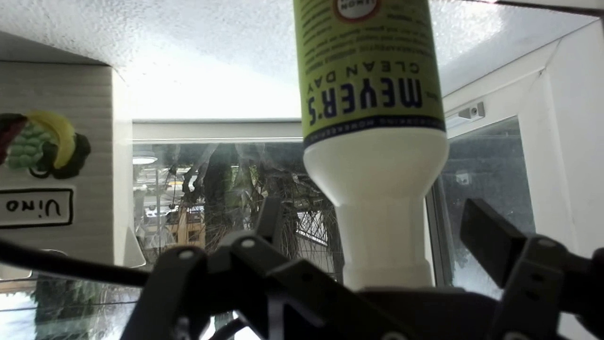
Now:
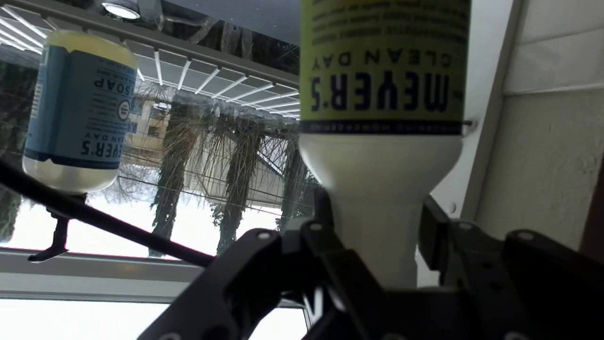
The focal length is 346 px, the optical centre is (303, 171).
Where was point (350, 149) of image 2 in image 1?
moved
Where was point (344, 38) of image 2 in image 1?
moved
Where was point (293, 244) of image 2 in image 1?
on the gripper
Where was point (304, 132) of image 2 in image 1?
moved
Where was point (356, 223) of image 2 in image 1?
moved
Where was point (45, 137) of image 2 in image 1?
out of view
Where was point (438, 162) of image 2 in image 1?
moved
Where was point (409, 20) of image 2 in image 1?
moved
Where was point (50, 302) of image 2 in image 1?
out of view
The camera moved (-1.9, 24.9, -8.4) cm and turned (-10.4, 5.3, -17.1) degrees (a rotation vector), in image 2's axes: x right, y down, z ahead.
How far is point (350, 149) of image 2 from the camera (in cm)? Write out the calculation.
Match in image 1: it moved, so can't triangulate
Depth by eye ~ 12.1 cm
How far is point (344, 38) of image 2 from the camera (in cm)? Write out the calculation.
Match in image 1: it moved, so can't triangulate
Depth by eye ~ 11.4 cm
